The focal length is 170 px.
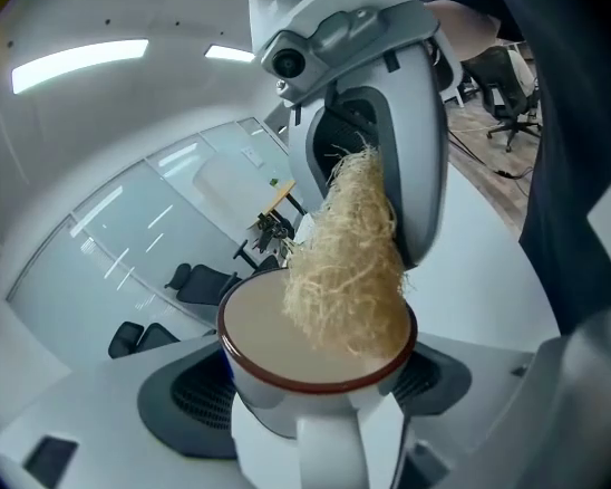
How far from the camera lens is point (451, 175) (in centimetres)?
32.5

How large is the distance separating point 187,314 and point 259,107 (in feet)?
15.166

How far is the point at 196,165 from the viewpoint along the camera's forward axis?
2114 millimetres

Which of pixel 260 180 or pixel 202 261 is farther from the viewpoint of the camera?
pixel 202 261

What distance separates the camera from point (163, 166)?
1.726m

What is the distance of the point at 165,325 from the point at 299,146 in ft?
6.733

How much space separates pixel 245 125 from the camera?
3.259m

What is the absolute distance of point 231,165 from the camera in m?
0.353

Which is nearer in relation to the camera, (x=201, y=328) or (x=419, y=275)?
(x=419, y=275)

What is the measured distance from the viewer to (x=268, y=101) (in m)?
3.354

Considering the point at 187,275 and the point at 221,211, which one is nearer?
the point at 221,211

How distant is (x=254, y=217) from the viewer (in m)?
0.379

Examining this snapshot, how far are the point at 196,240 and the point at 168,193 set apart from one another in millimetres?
705

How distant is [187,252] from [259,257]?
0.969 meters

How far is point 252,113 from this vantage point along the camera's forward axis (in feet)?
11.765

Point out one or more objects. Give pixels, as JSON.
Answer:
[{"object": "white cup", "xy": [313, 394]}, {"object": "straw-coloured loofah scrubber", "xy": [350, 260]}]

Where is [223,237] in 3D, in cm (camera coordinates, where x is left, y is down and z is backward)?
(110.3, -10.1, -214.3)

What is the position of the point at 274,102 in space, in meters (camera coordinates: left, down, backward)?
(0.757, -3.447, -3.362)
